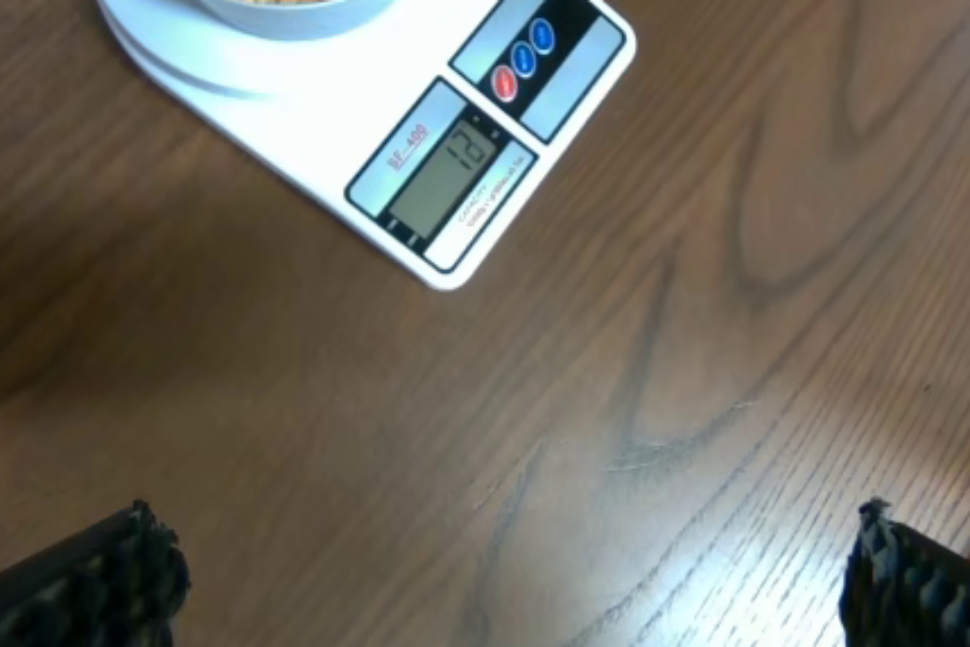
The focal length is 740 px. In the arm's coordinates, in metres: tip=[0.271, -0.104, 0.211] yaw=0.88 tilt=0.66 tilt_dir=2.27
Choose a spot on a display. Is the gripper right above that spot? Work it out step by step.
Display: pixel (455, 164)
Where the gripper would land: (444, 478)
Gap right in the picture ≈ 0.000 m
Gap up in the picture ≈ 0.130 m
Picture right, in the arm's axes = (cos(yaw), sin(yaw)) = (cos(0.88), sin(0.88)) = (0.637, 0.771)
Picture up, in the arm's axes = (-sin(yaw), cos(yaw)) = (-0.771, 0.637)
Move = gap right * picture right + gap up * picture up = 0.000 * (0.637, 0.771) + 0.130 * (-0.771, 0.637) = (-0.100, 0.083) m
Goal = tip + move = (0.271, -0.104) + (-0.100, 0.083) = (0.171, -0.021) m
Length of the move = sqrt((-0.100)^2 + 0.083^2) = 0.130 m
Lined up (within 0.02 m)? 0.130 >= 0.02, so no
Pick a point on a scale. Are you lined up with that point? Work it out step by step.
Scale: pixel (414, 116)
Where the gripper would land: (444, 478)
Gap right in the picture ≈ -0.018 m
Gap up in the picture ≈ 0.149 m
Picture right, in the arm's axes = (cos(yaw), sin(yaw)) = (cos(0.88), sin(0.88)) = (0.637, 0.771)
Picture up, in the arm's axes = (-sin(yaw), cos(yaw)) = (-0.771, 0.637)
Move = gap right * picture right + gap up * picture up = -0.018 * (0.637, 0.771) + 0.149 * (-0.771, 0.637) = (-0.126, 0.081) m
Goal = tip + move = (0.271, -0.104) + (-0.126, 0.081) = (0.145, -0.023) m
Length of the move = sqrt((-0.126)^2 + 0.081^2) = 0.150 m
Lined up (within 0.02 m)? 0.150 >= 0.02, so no
